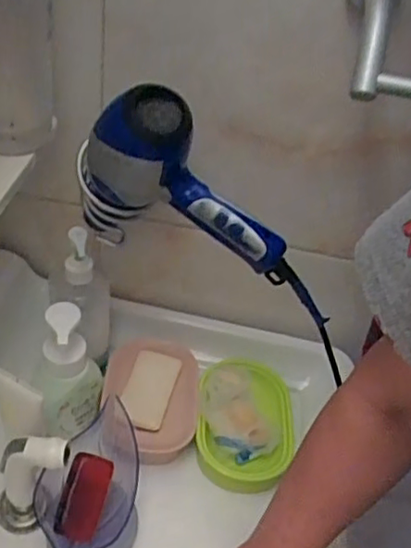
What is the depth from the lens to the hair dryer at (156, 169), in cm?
55.6
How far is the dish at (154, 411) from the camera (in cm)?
69.6
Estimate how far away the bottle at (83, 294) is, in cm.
66.8
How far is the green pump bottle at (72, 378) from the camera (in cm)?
63.3
